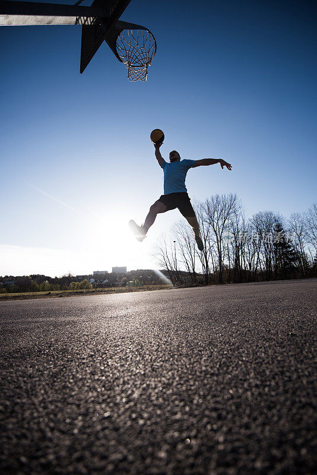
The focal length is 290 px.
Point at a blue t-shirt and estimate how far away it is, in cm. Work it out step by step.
Position in the image: (176, 176)
Endpoints: (167, 194), (183, 160)
Apparent size = sqrt((183 - 167)^2 + (194 - 160)^2) = 38 px
True size ≈ 57.1 cm
Depth = focal length * true size / apparent size = 290 * 57.1 / 38 = 435.8 cm
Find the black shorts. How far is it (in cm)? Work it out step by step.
Position in the image: (178, 203)
Endpoints: (161, 195), (194, 211)
Apparent size = sqrt((194 - 161)^2 + (211 - 195)^2) = 37 px
True size ≈ 53.2 cm
Depth = focal length * true size / apparent size = 290 * 53.2 / 37 = 417.0 cm
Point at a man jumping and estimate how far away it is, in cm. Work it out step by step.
Position in the image: (175, 192)
Endpoints: (142, 240), (189, 160)
Apparent size = sqrt((189 - 142)^2 + (240 - 160)^2) = 93 px
True size ≈ 137.7 cm
Depth = focal length * true size / apparent size = 290 * 137.7 / 93 = 429.4 cm
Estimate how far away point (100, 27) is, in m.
4.38
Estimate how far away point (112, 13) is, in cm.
416.9
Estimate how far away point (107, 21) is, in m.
4.26
